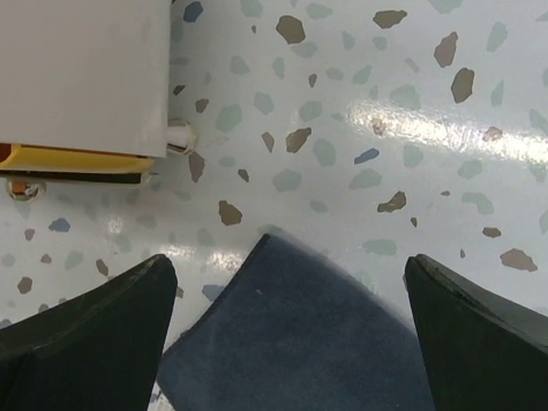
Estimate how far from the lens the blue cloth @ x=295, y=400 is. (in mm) The estimated depth of the blue cloth @ x=295, y=400 from the camera is 298 mm.
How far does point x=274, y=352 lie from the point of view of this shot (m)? Point x=274, y=352 lies at roughly 0.299 m from the camera.
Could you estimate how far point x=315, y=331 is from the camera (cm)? From the viewpoint of this photo, point x=315, y=331 is 28.9 cm away.
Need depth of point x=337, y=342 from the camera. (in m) The camera sees point x=337, y=342 at a depth of 0.286 m.
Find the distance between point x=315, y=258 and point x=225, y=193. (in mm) The real-world distance between point x=315, y=258 and point x=225, y=193 is approximately 76 mm.
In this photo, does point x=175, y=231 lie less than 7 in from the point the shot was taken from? no
